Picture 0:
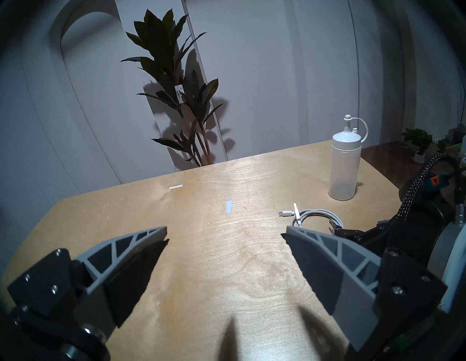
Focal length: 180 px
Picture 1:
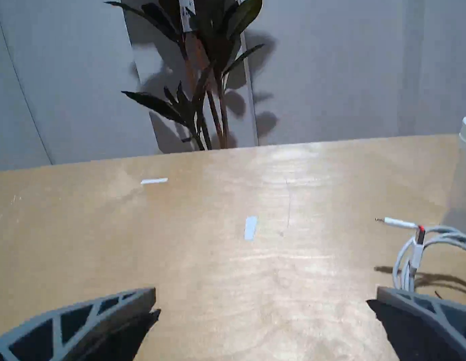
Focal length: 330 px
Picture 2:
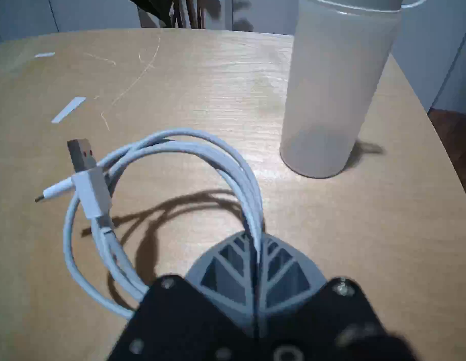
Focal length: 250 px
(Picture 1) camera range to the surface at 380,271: 11.6 in
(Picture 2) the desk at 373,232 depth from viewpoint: 5.6 in
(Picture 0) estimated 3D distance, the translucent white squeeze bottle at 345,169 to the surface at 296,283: 8.2 in
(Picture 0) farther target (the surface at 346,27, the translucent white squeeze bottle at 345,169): the surface at 346,27
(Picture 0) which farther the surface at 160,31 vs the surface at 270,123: the surface at 270,123
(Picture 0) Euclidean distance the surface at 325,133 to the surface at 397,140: 45.8 in
